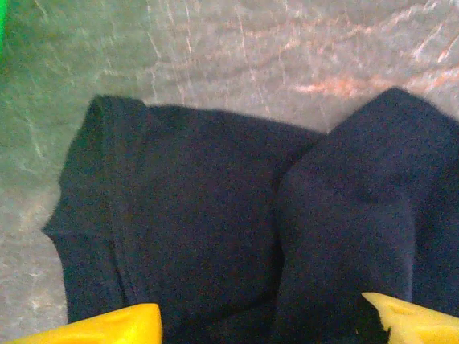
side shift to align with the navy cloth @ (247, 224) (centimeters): 0.5 to the left
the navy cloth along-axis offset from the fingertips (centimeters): 5.9
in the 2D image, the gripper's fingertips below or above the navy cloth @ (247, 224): below
